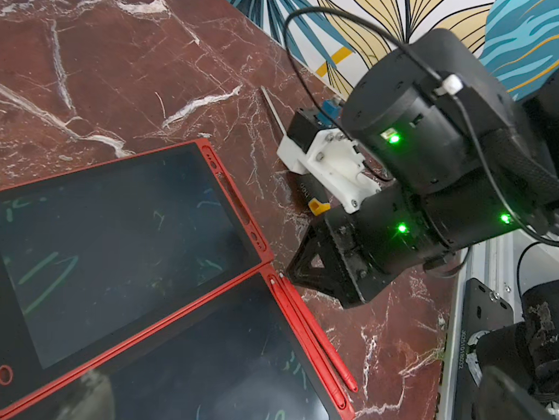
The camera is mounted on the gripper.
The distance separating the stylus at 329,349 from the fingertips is 11 in.
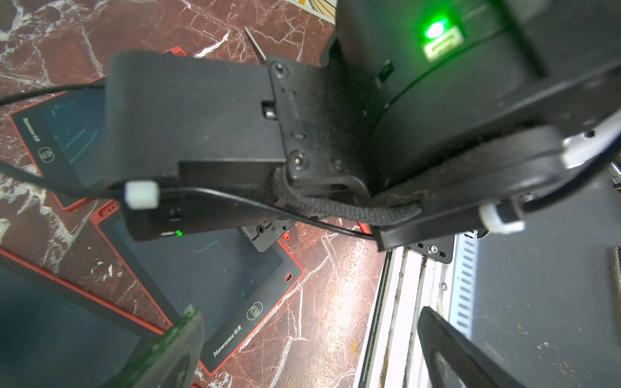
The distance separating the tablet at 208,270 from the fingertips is 8 in.
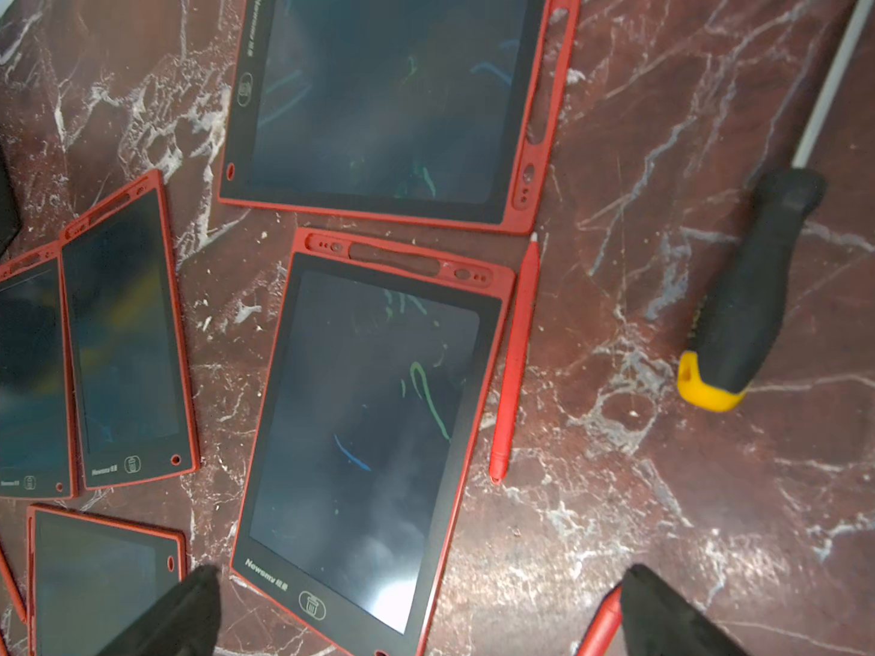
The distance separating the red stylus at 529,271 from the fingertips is 6 in.
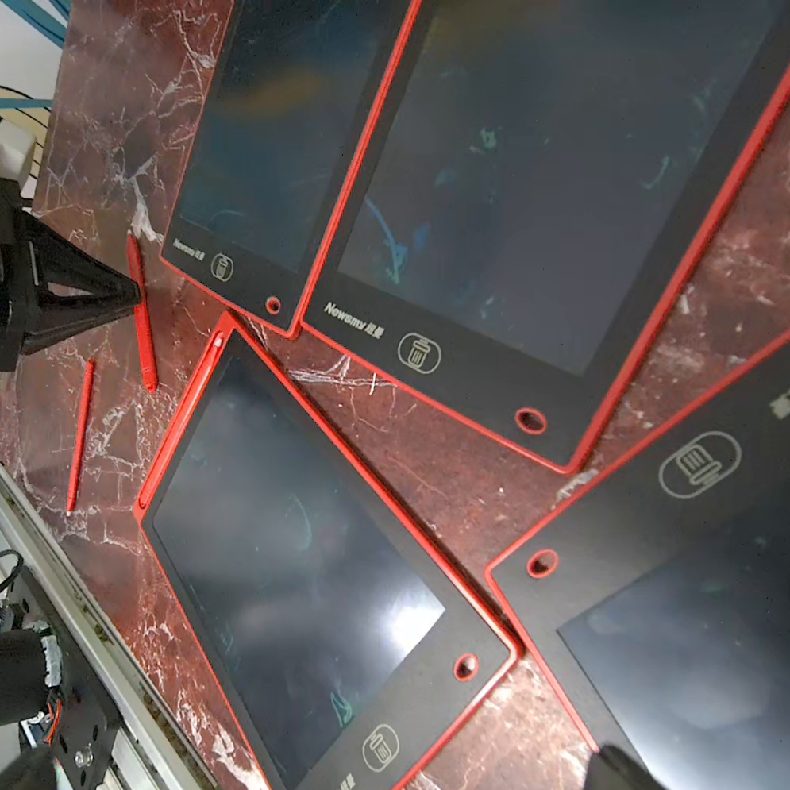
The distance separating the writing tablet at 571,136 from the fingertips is 8 in.
